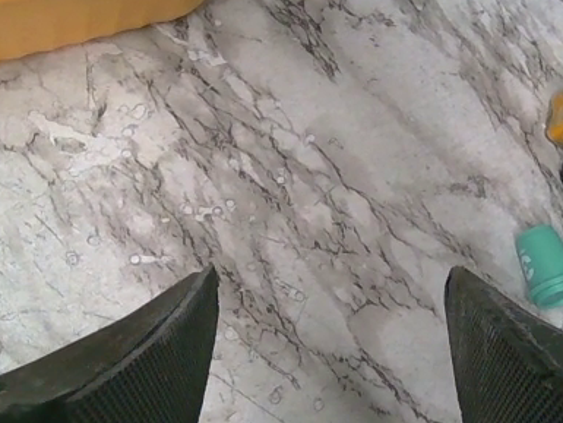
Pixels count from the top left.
(1) How much greater is the camera distance to the spot at pixel [454, 3] than to the spot at pixel [190, 3]?
Solution: 97 mm
(2) Is the spot at pixel [62, 122] less than 600 mm from the camera? (Y/N)
Solution: Y
(3) If I'm looking through this camera, how far away is the spot at pixel [237, 252]?
Solution: 293 mm
(4) Quick sanity check: the spot at pixel [461, 294] more than 58 mm out from the camera? (Y/N)
Solution: Y
(5) Is the spot at pixel [282, 220] at less than 200 mm from the camera? (Y/N)
Solution: N
(6) the depth at the spot at pixel [395, 248]?
Solution: 323 mm
